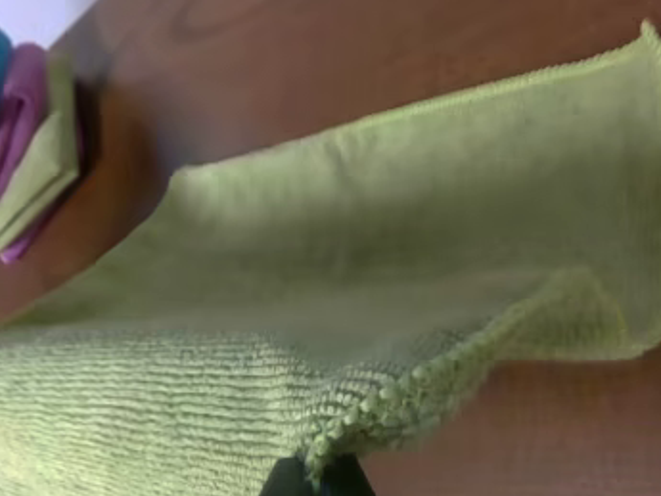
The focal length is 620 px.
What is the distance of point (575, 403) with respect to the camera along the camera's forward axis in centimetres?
20.3

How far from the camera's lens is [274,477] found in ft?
0.28

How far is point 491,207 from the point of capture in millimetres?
232

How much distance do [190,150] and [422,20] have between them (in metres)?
0.18

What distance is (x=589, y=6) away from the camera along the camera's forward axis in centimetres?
23.2

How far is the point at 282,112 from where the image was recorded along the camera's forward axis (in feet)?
1.13

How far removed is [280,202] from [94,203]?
0.794 feet

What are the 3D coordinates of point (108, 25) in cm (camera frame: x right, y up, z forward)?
(-19.9, 19.8, 55.3)

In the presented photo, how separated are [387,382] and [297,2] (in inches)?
12.05

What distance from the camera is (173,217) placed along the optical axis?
371 mm

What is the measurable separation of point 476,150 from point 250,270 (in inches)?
5.20

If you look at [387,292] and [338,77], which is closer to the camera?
[387,292]

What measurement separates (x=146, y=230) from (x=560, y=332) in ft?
0.87

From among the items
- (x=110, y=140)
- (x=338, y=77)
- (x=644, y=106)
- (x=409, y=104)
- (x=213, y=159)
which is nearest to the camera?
(x=644, y=106)

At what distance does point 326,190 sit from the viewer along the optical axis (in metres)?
0.29

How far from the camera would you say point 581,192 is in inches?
8.29

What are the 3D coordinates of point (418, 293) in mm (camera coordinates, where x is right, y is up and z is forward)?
(33, -18, 237)

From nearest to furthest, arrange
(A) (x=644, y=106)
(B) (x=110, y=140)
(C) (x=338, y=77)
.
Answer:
(A) (x=644, y=106)
(C) (x=338, y=77)
(B) (x=110, y=140)

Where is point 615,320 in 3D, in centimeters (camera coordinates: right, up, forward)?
(8.8, -2.3, 19.4)

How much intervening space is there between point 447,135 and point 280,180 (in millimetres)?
96

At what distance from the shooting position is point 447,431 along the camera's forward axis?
0.23 meters

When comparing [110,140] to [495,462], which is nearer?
[495,462]

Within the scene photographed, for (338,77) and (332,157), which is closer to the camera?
(332,157)
